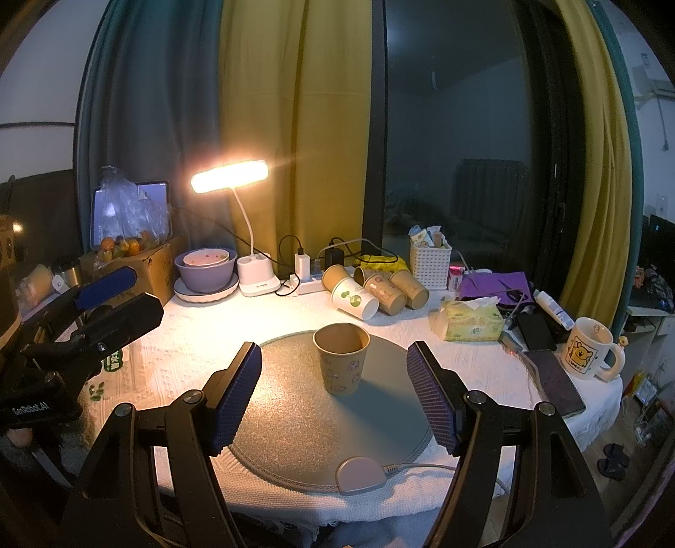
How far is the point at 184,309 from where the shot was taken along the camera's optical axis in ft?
1.74

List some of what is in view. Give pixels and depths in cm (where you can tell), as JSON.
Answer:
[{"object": "mat", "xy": [295, 421], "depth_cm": 28.8}, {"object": "bear mug", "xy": [591, 352]}, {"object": "white basket", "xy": [430, 261], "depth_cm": 63.4}, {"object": "tissue pack", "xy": [472, 322], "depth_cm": 42.7}, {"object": "cardboard box", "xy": [143, 261], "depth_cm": 44.1}, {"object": "lit desk lamp", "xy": [230, 177], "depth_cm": 45.0}]

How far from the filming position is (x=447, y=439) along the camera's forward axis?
2.70 inches

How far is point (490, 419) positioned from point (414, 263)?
615 millimetres

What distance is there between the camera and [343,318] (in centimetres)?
54.1

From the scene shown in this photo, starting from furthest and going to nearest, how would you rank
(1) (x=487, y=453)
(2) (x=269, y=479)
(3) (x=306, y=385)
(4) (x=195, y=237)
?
(4) (x=195, y=237) > (3) (x=306, y=385) > (2) (x=269, y=479) > (1) (x=487, y=453)

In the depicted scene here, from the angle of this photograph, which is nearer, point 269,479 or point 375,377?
point 269,479

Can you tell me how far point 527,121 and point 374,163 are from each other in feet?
2.15

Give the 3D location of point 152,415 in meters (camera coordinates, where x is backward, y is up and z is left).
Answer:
(-0.064, -0.049, 0.064)

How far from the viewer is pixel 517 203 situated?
2.445 feet

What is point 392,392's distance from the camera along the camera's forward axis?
1.120 ft

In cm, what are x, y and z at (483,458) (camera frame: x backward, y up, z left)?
(-4.8, -4.8, -3.9)

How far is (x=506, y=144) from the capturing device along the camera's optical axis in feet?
2.19

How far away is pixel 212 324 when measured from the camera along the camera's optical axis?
485 millimetres

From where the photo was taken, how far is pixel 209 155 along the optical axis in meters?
0.55

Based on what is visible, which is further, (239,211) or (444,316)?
(239,211)

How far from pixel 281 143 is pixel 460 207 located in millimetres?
570

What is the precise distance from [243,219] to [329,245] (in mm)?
232
